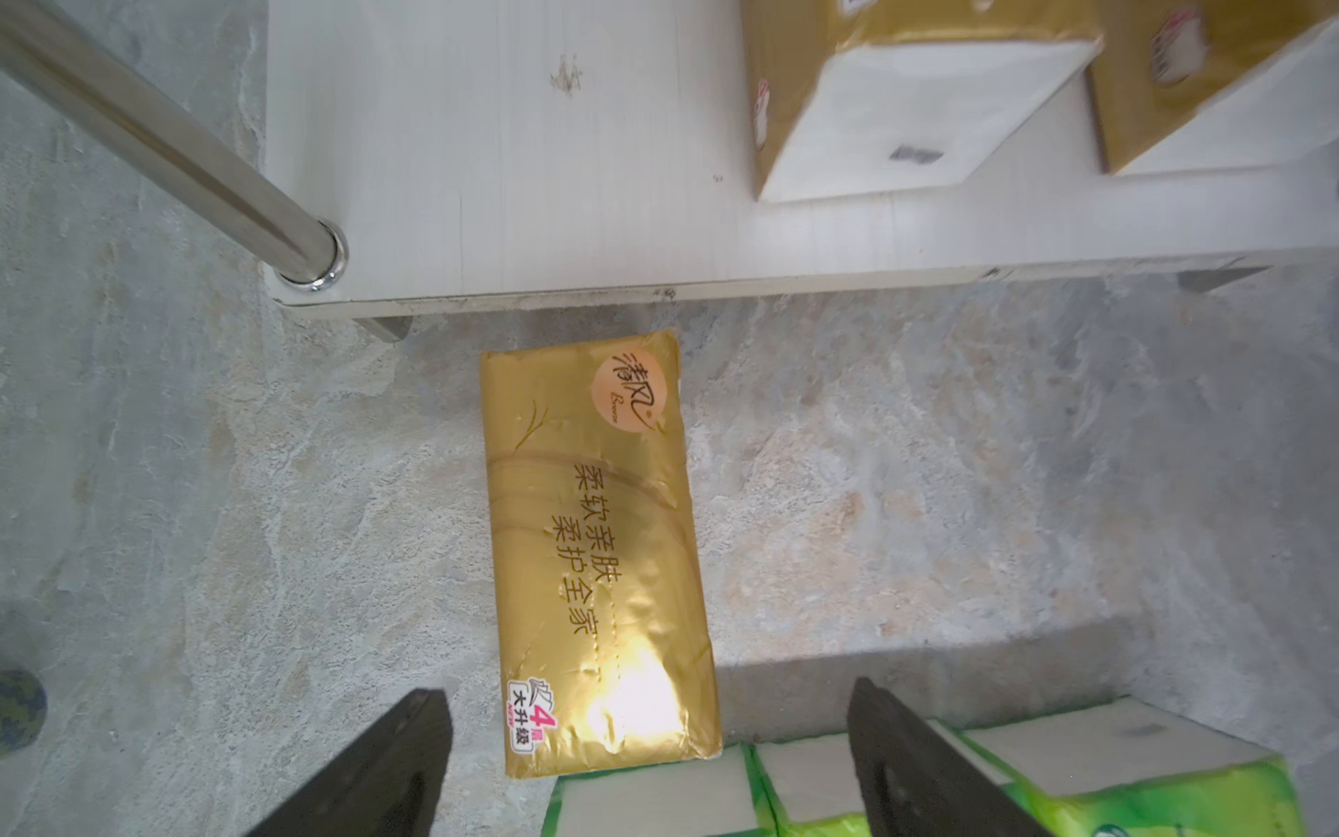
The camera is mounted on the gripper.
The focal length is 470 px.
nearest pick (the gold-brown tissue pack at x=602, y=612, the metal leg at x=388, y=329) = gold-brown tissue pack
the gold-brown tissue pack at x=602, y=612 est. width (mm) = 78
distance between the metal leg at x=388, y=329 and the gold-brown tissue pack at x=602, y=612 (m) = 0.18
